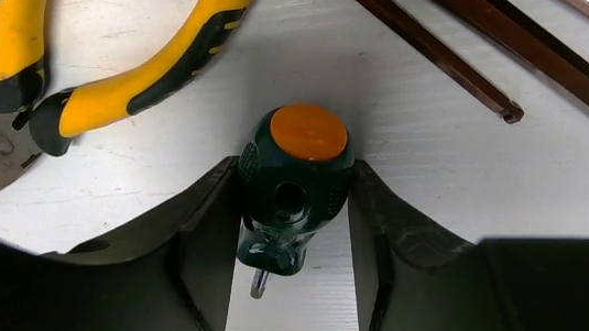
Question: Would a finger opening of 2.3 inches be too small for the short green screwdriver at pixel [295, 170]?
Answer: No

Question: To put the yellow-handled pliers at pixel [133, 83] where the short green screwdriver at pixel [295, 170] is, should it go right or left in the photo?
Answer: right

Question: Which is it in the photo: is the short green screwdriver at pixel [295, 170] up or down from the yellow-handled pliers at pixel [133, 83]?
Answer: down

